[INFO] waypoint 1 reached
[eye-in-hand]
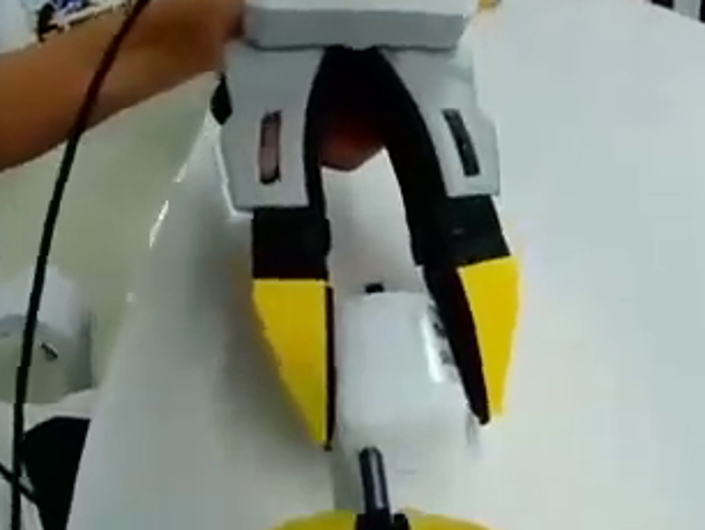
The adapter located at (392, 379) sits 131 mm from the camera.
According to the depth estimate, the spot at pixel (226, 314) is 204 mm from the camera.
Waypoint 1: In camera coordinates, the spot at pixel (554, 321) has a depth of 186 mm.
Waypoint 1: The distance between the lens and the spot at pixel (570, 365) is 167 mm.
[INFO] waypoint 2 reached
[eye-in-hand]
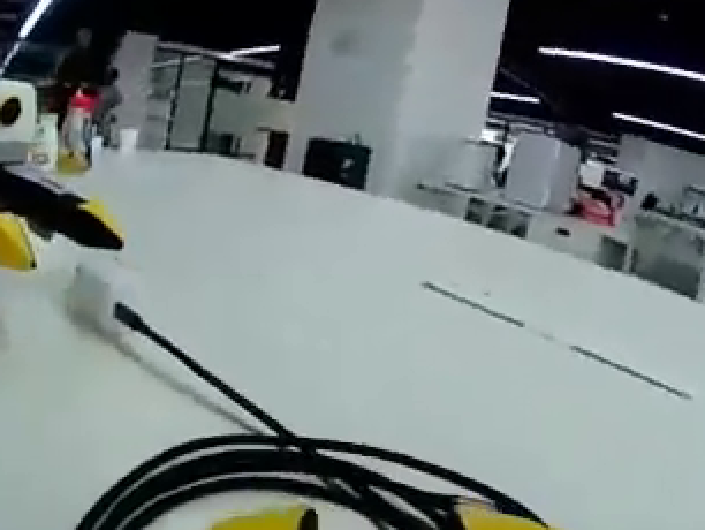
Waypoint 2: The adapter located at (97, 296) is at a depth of 285 mm.
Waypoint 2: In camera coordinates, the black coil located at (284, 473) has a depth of 184 mm.
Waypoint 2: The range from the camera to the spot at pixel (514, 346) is 379 mm.
